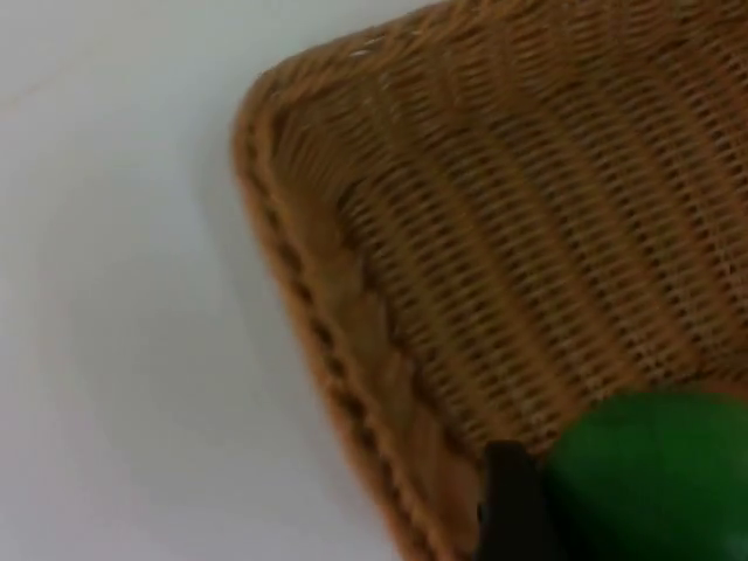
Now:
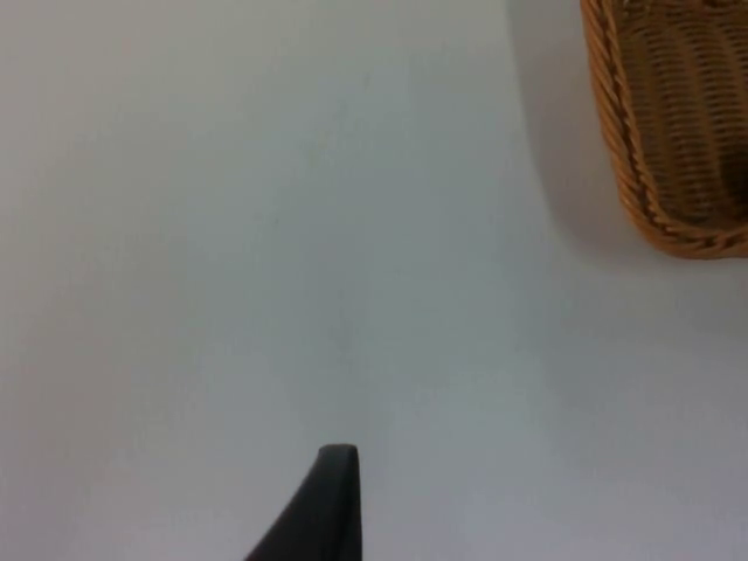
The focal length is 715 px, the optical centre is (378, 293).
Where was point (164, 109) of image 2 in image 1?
out of view
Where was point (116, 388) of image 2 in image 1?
out of view
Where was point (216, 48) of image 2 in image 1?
out of view
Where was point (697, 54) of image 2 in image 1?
[460, 179]
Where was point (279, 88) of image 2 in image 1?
out of view
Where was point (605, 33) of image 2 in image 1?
[294, 262]
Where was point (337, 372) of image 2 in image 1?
out of view
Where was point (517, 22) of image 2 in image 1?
[202, 202]
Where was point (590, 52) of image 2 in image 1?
[282, 295]
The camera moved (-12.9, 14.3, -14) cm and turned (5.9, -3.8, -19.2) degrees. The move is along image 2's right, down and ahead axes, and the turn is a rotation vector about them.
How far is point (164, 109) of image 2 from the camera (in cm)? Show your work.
Same point in image 1: out of view, so can't triangulate
Depth by eye ~ 42.2 cm
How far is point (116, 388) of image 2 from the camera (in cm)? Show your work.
Same point in image 1: out of view, so can't triangulate
Depth by eye ~ 36.8 cm
